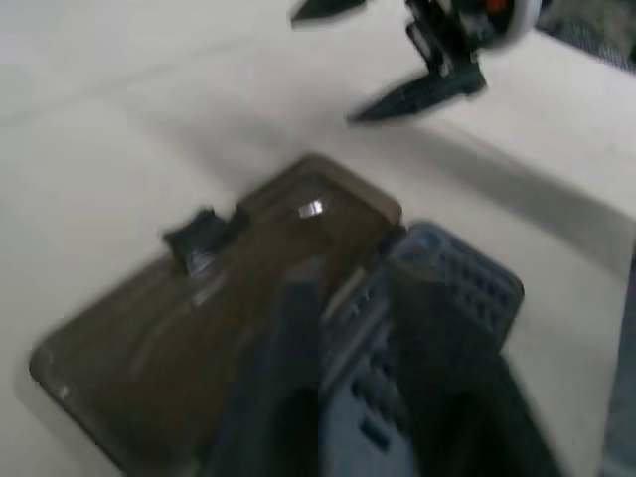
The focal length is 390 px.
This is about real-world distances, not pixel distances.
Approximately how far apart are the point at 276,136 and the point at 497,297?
0.608ft

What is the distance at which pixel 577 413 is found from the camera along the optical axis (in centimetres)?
20.0

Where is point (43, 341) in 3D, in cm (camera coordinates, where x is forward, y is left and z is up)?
(16.7, 11.8, -4.3)

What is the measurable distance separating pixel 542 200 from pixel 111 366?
0.319 m

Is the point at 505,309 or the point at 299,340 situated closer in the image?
the point at 299,340

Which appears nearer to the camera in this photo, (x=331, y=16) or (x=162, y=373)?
(x=162, y=373)

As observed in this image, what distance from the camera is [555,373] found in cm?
21.2

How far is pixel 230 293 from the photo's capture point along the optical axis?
200mm

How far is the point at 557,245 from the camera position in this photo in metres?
0.279

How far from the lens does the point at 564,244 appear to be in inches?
11.10

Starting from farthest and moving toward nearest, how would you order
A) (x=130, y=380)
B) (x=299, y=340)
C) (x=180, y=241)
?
(x=180, y=241), (x=130, y=380), (x=299, y=340)

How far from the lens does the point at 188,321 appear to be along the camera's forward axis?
187 mm

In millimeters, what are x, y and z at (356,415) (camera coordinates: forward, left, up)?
(162, -17, -73)

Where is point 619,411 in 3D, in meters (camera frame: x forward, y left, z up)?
(0.204, -0.161, -0.091)

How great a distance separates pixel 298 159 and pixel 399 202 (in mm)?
77

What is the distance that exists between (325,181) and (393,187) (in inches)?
2.12

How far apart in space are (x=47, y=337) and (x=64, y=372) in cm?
2.1

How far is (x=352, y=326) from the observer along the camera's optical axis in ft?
0.611

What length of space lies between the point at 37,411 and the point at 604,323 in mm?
306

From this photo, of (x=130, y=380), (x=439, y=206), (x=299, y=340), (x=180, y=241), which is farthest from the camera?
(x=439, y=206)

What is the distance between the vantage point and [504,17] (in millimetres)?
205

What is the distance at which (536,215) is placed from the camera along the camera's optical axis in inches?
11.72

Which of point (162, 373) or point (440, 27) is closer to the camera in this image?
point (162, 373)
